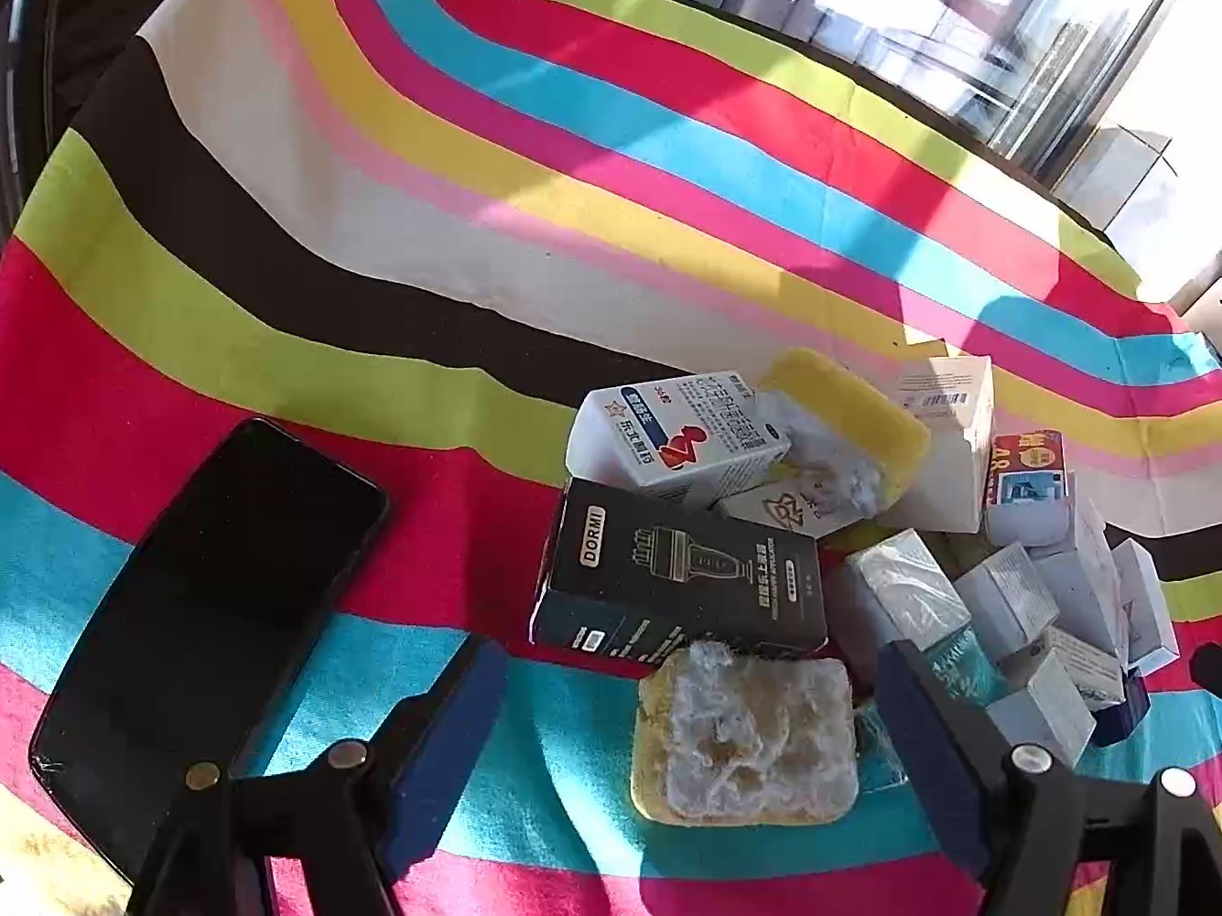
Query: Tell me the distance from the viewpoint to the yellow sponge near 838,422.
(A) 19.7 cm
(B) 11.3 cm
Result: A
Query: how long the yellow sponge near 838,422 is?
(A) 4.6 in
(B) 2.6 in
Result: B
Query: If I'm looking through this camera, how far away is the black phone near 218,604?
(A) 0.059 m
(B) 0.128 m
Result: B
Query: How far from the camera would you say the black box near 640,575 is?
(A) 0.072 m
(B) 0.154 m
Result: B
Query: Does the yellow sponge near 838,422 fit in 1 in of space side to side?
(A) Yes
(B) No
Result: B
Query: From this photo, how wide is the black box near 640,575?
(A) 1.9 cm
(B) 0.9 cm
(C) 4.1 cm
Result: C
